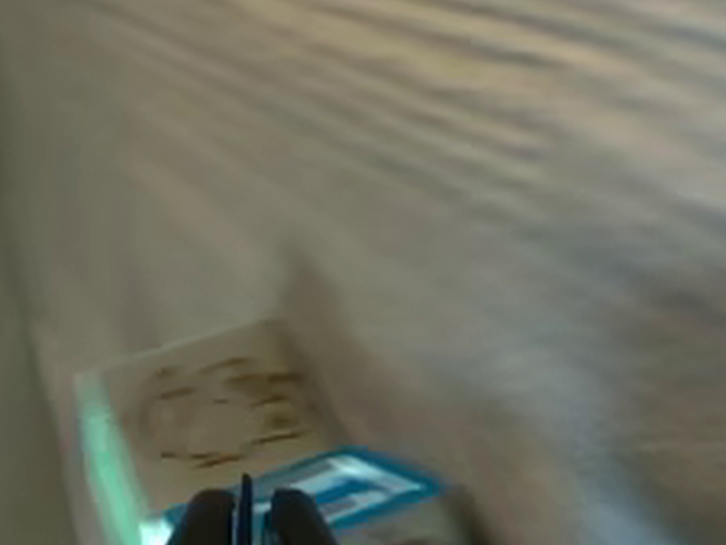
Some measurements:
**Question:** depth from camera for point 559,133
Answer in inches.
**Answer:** approx. 3.4 in

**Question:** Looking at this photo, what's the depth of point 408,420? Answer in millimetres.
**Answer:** approx. 129 mm

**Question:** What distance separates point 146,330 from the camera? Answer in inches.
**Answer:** approx. 10.1 in

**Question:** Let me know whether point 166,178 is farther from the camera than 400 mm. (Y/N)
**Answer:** N

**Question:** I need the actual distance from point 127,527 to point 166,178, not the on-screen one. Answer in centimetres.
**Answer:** approx. 7.7 cm

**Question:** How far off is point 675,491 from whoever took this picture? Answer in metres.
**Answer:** approx. 0.086 m

